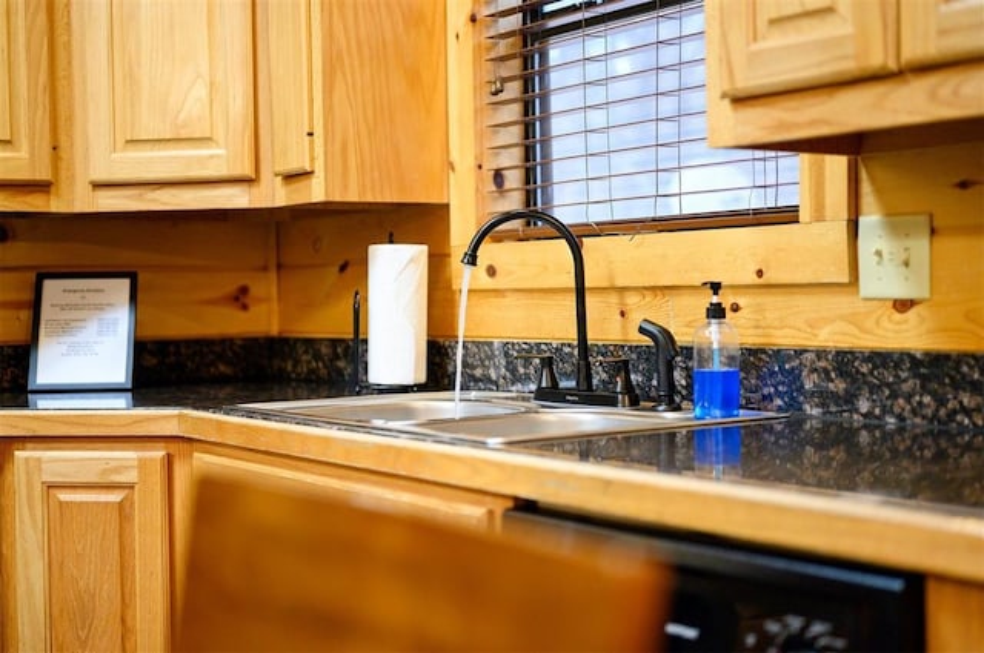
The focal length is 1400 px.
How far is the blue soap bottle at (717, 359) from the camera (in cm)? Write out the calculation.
Endpoints: (717, 281), (717, 419)
Physical span: about 20.5 cm
Span in the image = 419 - 281 = 138 px
Distance = focal length * physical span / span in the image = 1400 * 20.5 / 138 = 208.0 cm
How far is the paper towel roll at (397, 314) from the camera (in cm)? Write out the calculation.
Endpoints: (397, 243), (397, 386)
Physical span: about 27.9 cm
Span in the image = 386 - 243 = 143 px
Distance = focal length * physical span / span in the image = 1400 * 27.9 / 143 = 273.1 cm
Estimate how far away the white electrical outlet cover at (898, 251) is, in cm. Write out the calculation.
Endpoints: (894, 215), (894, 300)
Physical span: about 12.0 cm
Span in the image = 300 - 215 = 85 px
Distance = focal length * physical span / span in the image = 1400 * 12.0 / 85 = 197.6 cm
